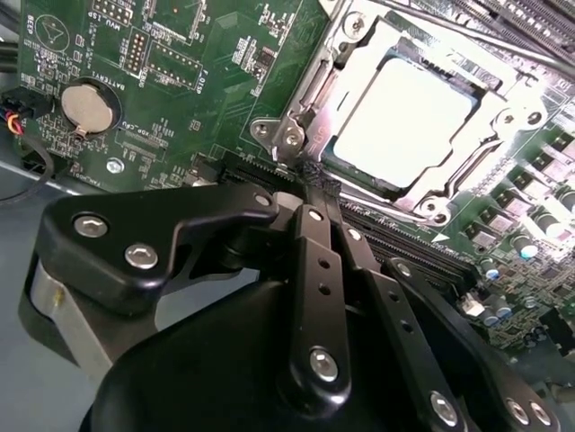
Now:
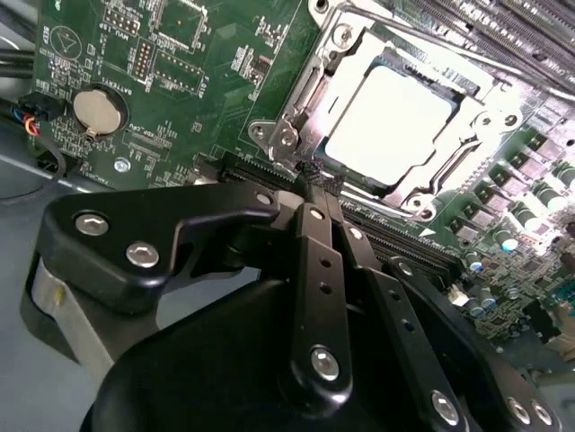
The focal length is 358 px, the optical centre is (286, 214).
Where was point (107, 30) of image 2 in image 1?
[97, 19]
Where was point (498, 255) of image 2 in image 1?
[515, 261]
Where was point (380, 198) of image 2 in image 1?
[391, 201]
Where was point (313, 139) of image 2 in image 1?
[320, 139]
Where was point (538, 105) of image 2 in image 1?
[565, 102]
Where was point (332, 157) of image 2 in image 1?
[341, 158]
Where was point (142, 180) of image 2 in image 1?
[137, 182]
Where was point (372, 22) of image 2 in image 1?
[387, 9]
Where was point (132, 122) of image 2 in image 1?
[125, 120]
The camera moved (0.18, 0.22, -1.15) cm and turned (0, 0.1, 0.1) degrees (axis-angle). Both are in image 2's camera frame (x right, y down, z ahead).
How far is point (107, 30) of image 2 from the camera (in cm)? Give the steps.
Same point in image 1: (97, 19)
Lens distortion: small
Without the rotation = (97, 19) rotated by (0, -0.1, -0.1) degrees = (96, 19)
Disparity in x = 96 − 107 = -11 px
Pixels from centre = 96 − 286 = -190 px
Depth = (focal length × move right − pixels from centre × move ahead) / disparity = (358 × 0.18 − (-190) × (-1.15)) / (-11) = (64.44 − 218.5) / (-11) = -154.06 / (-11) = 14.0 cm
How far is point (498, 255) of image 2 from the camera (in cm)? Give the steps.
Same point in image 1: (515, 261)
Lens distortion: small
Without the rotation = (515, 261) rotated by (0, -0.1, -0.1) degrees = (514, 261)
Disparity in x = 514 − 498 = 16 px
Pixels from centre = 514 − 286 = 228 px
Depth = (focal length × move right − pixels from centre × move ahead) / disparity = (358 × 0.18 − 228 × (-1.15)) / 16 = (64.44 − (-262.2)) / 16 = 326.64 / 16 = 20.4 cm
